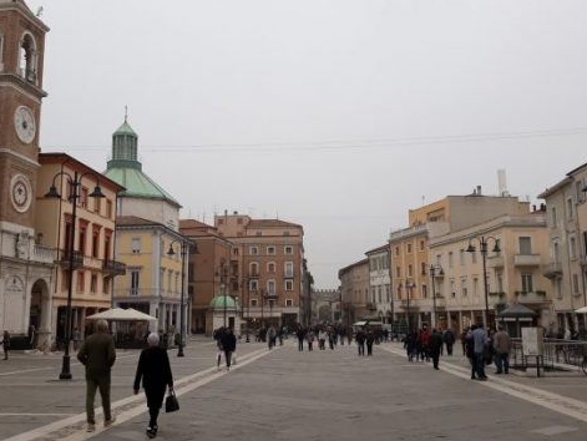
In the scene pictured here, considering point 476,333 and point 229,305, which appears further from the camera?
point 229,305

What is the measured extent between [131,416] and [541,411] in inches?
316

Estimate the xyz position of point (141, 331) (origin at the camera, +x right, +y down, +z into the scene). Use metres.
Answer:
(-11.30, 8.27, 48.82)

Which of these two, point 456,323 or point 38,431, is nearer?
point 38,431

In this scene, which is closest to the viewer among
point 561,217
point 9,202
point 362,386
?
point 362,386

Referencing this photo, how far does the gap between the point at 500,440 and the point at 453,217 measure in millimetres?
62050

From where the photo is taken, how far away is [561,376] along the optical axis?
2178cm

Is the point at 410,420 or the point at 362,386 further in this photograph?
the point at 362,386

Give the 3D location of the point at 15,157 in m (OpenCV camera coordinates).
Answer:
(-15.81, -3.58, 36.91)

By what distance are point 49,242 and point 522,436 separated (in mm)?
36820

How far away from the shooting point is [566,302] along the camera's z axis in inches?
1770

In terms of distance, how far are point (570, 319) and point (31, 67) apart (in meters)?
39.1

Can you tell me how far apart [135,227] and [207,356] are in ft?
96.3

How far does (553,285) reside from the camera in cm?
4725

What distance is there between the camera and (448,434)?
10575mm

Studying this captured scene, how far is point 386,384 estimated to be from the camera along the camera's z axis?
1957 cm

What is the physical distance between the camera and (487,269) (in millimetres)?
58756

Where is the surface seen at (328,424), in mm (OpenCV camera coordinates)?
(603, 3544, 11584)

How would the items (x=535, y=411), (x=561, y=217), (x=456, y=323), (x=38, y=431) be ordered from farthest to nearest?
(x=456, y=323) → (x=561, y=217) → (x=535, y=411) → (x=38, y=431)

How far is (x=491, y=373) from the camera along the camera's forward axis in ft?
78.0

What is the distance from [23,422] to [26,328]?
28.0 meters

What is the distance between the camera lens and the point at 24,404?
14.4m

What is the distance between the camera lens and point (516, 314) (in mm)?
29995
